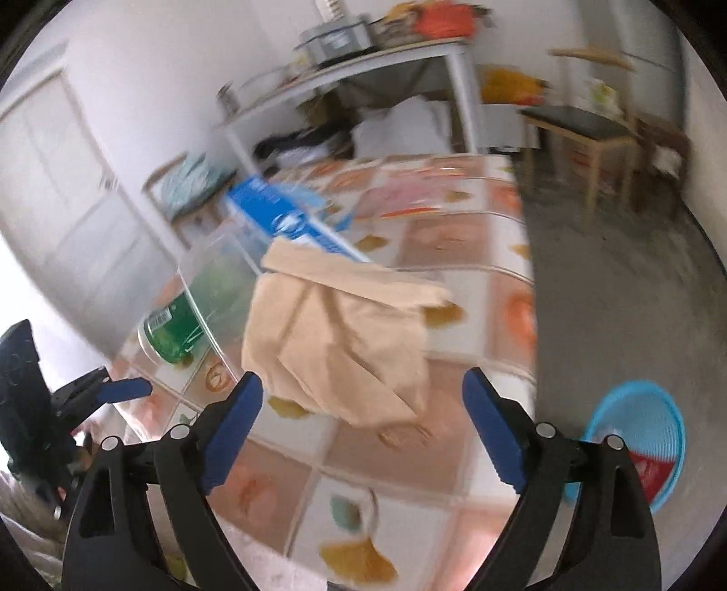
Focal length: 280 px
What's the range from the camera to the spot at (381, 482)? (in millimetres) Leave out the unit. Answer: 153
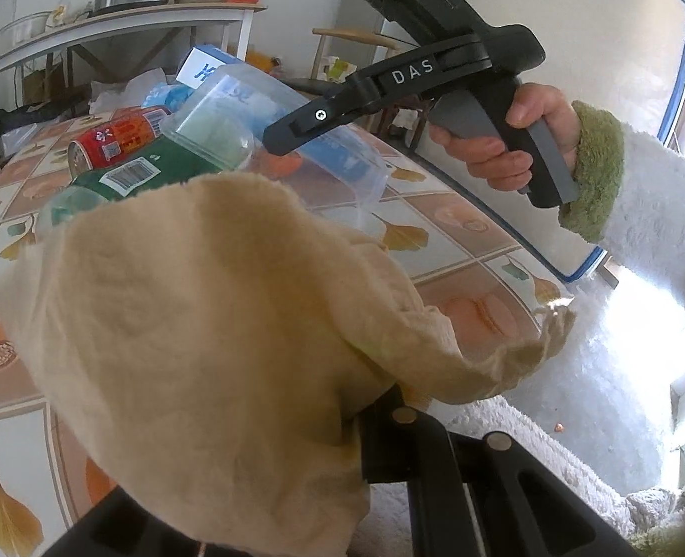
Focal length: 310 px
What's the range from the camera to the spot at (480, 201)? (in millimetres) Leave out the unit. Answer: 1598
